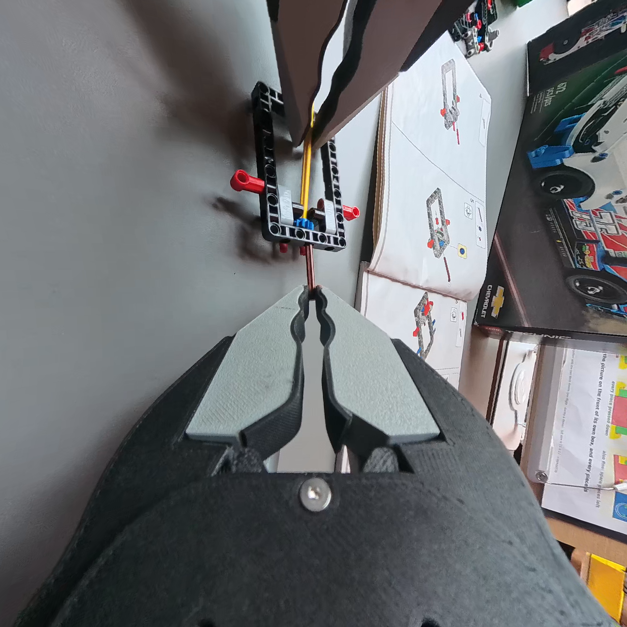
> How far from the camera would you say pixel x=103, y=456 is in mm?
~122 mm
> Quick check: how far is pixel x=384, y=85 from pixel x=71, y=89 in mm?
~136 mm
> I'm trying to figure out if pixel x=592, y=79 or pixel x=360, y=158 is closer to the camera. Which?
Pixel x=360, y=158
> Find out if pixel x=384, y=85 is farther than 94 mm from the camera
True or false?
True
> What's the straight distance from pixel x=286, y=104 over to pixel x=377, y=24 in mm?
~53 mm
